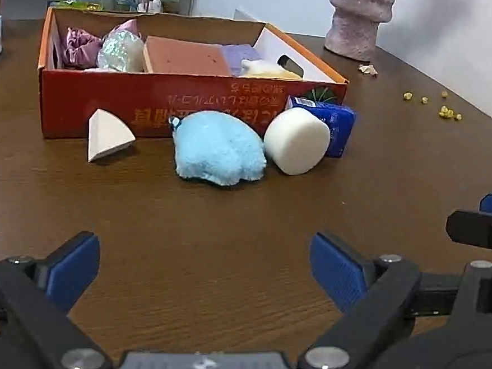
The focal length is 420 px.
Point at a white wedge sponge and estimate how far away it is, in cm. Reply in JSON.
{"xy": [106, 135], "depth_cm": 36.0}
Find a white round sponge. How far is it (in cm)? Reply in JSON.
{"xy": [297, 140], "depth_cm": 37.9}
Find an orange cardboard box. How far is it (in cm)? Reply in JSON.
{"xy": [192, 103], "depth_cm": 40.5}
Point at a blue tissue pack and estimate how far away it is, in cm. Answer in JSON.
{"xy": [332, 120], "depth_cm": 42.5}
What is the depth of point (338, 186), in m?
0.402
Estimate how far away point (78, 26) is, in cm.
54.6
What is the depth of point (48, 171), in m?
0.339
